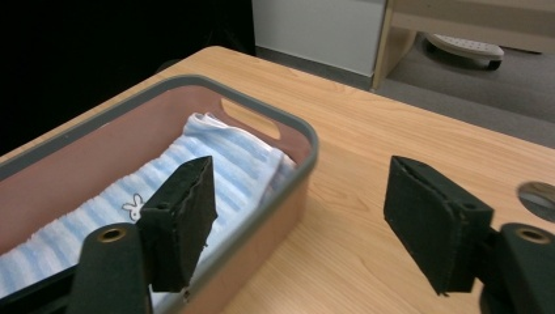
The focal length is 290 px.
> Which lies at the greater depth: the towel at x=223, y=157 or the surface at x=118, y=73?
the surface at x=118, y=73
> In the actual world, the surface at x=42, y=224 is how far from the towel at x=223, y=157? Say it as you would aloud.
one hundred seventy-three millimetres
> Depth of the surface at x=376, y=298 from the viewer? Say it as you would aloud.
two hundred seventeen millimetres
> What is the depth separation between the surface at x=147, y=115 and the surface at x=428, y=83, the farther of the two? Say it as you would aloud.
one thousand one hundred twenty-five millimetres
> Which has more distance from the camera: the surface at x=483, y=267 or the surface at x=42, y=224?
the surface at x=42, y=224
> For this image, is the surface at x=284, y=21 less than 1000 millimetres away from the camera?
no
